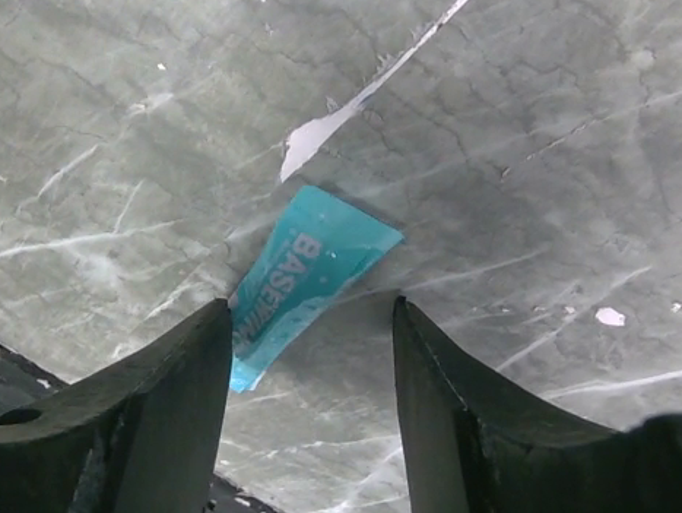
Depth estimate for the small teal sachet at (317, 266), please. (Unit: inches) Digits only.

5.3

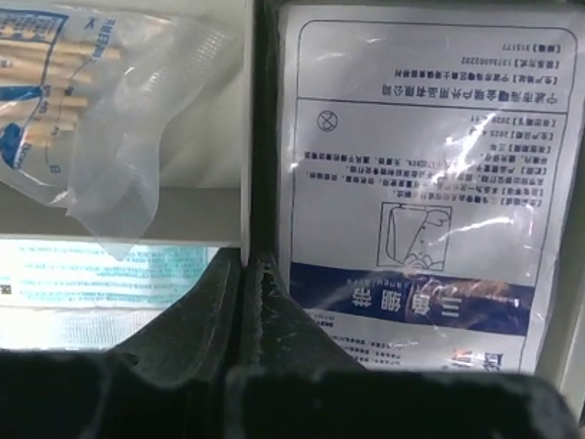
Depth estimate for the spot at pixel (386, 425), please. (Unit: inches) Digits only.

1.3

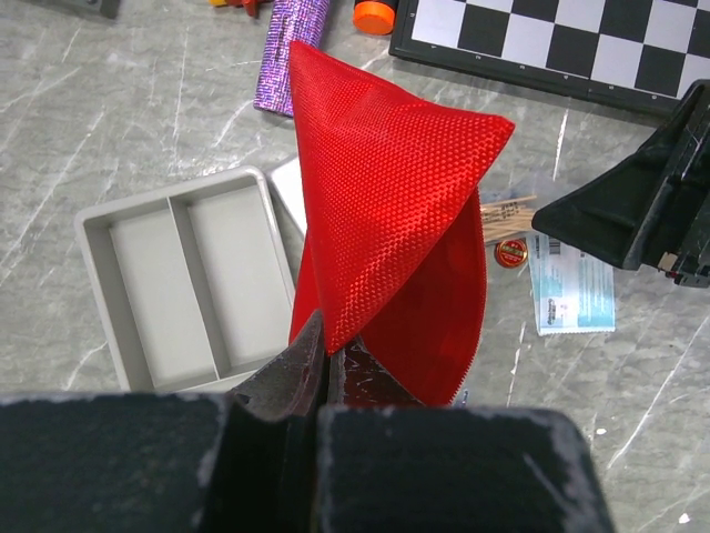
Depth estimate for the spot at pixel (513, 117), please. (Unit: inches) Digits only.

14.0

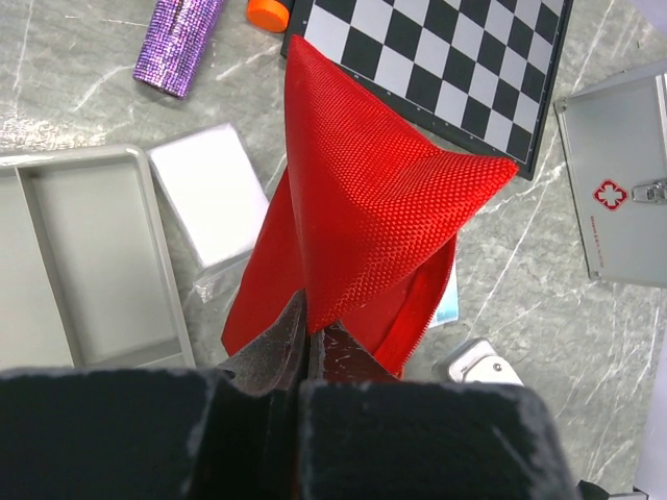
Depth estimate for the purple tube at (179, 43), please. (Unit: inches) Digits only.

10.5

